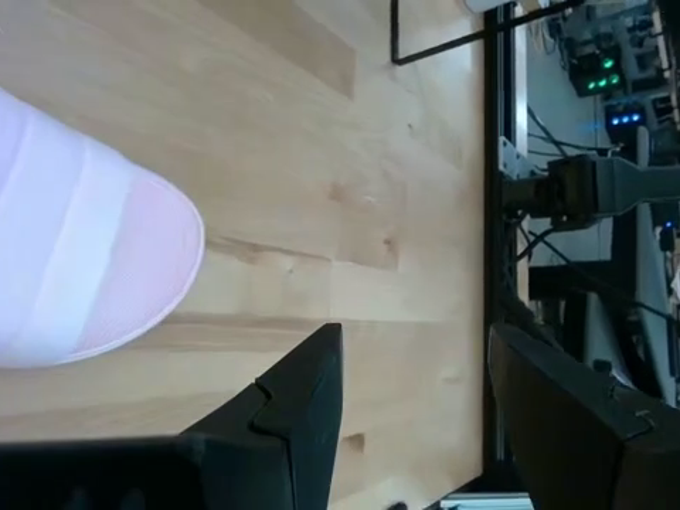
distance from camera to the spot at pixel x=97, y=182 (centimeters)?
19.3 centimeters
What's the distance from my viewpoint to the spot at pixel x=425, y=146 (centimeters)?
50.6 centimeters
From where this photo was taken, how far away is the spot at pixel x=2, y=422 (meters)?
0.204 meters
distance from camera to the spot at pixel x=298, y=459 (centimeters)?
6.6 centimeters
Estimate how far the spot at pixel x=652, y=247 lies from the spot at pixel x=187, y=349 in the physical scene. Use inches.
39.5 inches
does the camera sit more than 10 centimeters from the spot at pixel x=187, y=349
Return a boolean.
True
